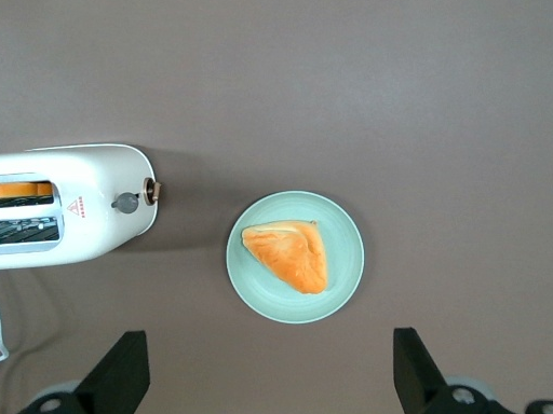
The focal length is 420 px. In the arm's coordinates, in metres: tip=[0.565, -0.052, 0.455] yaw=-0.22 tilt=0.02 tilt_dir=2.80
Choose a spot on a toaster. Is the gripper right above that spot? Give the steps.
Toaster: pixel (59, 204)
Spot straight below the gripper: (302, 179)
Gap right in the image ≈ -0.266 m
Gap up in the image ≈ -0.004 m
Image right, in the arm's axes = (cos(yaw), sin(yaw)) = (cos(-0.22), sin(-0.22)) = (0.976, -0.218)
Image up, in the arm's axes = (-sin(yaw), cos(yaw)) = (0.218, 0.976)
Move = gap right * image right + gap up * image up = -0.266 * (0.976, -0.218) + (-0.004) * (0.218, 0.976) = (-0.260, 0.054) m
Target = tip + move = (0.565, -0.052) + (-0.260, 0.054) = (0.305, 0.002) m
Distance to move = sqrt((-0.260)^2 + 0.054^2) = 0.266 m
Lined up (within 0.02 m)? 0.266 >= 0.02, so no
